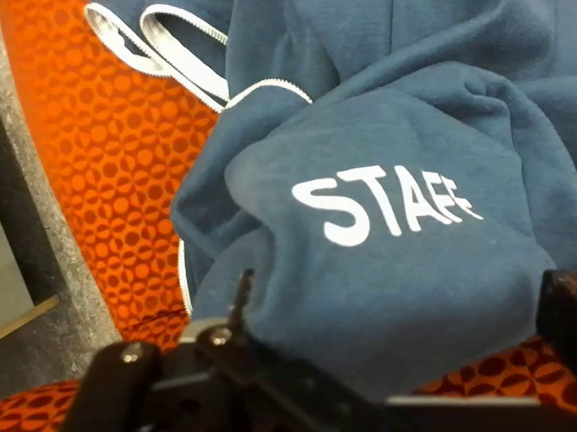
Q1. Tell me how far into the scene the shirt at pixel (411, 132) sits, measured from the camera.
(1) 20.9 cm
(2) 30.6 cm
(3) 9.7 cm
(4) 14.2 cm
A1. (1)

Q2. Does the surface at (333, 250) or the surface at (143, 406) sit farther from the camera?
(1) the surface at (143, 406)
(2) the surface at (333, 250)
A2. (2)

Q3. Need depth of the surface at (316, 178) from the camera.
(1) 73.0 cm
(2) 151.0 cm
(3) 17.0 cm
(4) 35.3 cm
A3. (3)

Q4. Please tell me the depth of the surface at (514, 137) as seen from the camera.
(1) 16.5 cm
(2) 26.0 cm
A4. (2)

